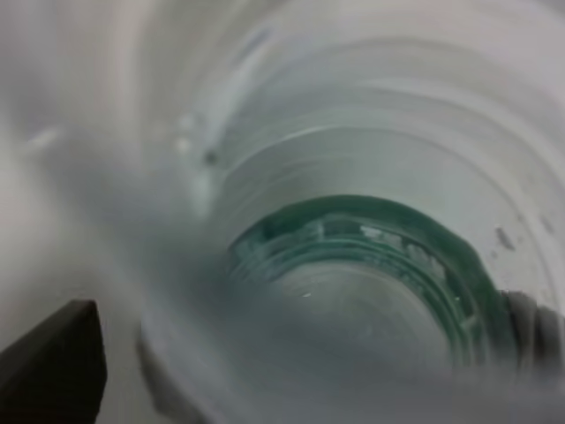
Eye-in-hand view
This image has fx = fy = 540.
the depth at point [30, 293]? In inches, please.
6.9in
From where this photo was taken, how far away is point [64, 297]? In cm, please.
17.3cm
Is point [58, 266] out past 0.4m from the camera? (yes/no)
no
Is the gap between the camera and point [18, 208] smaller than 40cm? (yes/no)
yes
